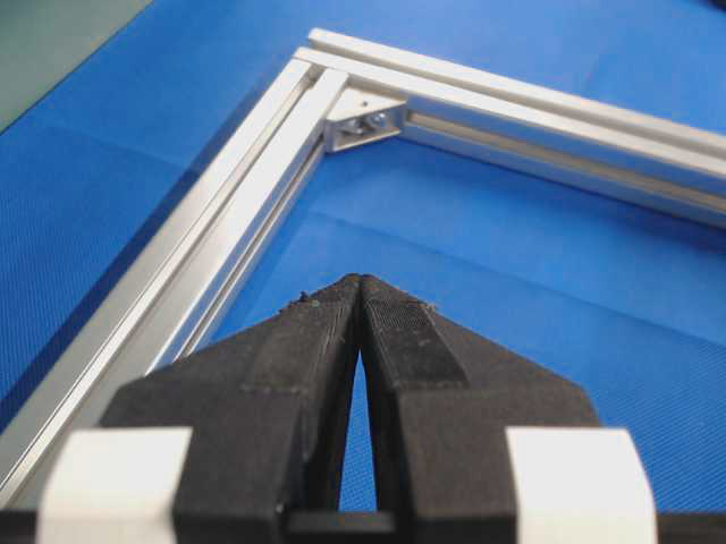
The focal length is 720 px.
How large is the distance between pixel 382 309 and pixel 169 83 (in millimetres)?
265

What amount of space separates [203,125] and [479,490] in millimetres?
286

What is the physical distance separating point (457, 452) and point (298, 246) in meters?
0.22

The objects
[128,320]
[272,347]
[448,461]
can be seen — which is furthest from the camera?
[128,320]

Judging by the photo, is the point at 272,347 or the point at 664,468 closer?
the point at 272,347

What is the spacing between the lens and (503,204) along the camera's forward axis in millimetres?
306

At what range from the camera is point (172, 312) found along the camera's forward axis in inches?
8.63

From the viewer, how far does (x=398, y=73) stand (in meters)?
0.31

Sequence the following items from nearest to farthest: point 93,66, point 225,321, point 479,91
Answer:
1. point 225,321
2. point 479,91
3. point 93,66

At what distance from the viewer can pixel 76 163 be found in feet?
1.00

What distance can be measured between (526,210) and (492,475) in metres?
0.25

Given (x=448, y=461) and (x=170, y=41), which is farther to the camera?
(x=170, y=41)

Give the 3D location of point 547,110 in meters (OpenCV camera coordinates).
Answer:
(0.086, -0.068, 0.313)

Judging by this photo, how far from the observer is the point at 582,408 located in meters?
0.07

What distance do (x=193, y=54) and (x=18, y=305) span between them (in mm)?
168

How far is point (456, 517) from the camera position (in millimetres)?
60

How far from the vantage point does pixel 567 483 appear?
63 millimetres

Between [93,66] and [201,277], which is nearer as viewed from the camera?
[201,277]

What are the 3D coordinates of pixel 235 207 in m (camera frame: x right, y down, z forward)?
(-0.040, -0.021, 0.251)

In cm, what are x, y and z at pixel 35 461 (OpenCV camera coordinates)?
(-8.1, 5.0, 18.6)

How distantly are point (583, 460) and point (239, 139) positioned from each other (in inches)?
9.07

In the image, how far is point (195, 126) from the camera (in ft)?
1.06

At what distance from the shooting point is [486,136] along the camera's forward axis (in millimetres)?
316
